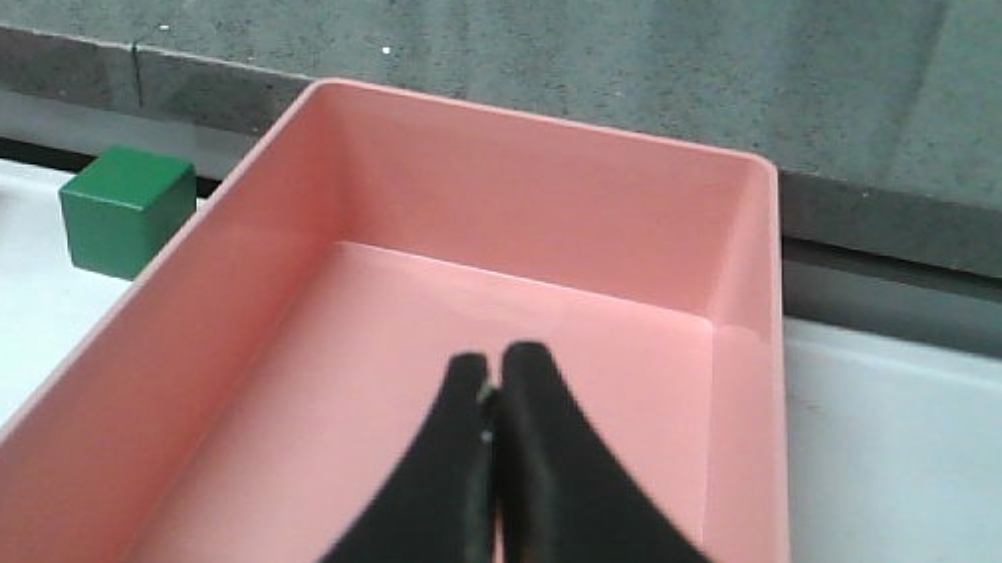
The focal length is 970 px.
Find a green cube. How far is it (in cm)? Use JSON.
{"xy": [133, 197], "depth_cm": 49.8}
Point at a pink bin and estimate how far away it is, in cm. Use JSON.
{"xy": [191, 460], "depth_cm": 41.3}
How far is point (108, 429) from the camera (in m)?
0.35
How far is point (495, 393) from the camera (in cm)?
10.0
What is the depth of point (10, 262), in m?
0.52
